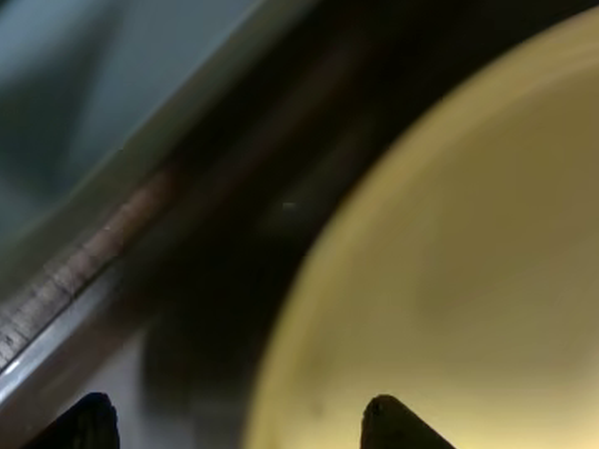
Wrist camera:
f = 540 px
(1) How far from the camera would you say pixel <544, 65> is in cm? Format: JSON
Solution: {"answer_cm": 11.4}
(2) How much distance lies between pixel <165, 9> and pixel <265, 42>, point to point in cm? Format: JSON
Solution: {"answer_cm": 2.0}
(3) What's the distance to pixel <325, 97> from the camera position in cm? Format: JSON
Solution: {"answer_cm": 10.7}
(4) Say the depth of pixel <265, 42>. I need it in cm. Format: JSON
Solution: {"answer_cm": 10.3}
